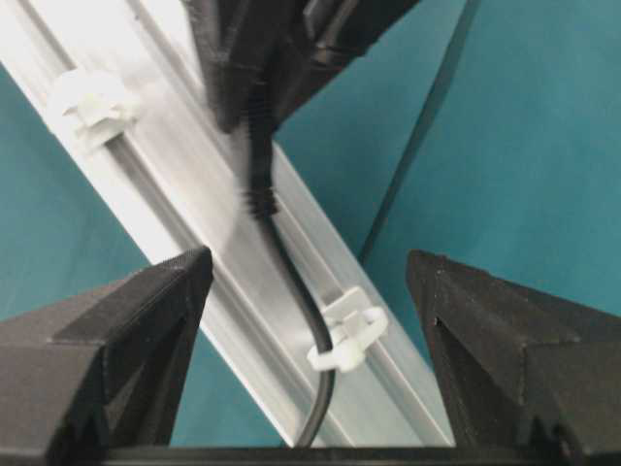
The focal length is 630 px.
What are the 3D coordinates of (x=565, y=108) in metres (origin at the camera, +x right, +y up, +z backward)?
(0.110, 0.058, -0.281)

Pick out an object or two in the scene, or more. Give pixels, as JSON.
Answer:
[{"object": "black cord", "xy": [288, 264]}]

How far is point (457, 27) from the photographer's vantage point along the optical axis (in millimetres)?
266

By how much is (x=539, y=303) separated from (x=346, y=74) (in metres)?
0.172

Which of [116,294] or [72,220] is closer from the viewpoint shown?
[116,294]

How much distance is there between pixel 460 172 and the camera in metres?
0.275

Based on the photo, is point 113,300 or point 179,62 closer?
point 113,300

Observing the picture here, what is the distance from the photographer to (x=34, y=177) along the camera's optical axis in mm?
232

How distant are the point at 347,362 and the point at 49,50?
0.142m

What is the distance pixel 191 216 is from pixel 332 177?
0.062 m

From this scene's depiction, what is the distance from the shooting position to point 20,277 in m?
0.234

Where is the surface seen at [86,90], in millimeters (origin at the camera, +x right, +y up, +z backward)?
(-64, 42, -178)

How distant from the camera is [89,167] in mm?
217

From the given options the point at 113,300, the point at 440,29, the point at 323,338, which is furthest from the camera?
the point at 440,29

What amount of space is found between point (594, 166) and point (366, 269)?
0.114 m

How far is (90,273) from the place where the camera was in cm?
24.0

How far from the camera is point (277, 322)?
24.5 cm

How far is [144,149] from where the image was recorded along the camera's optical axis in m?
0.221
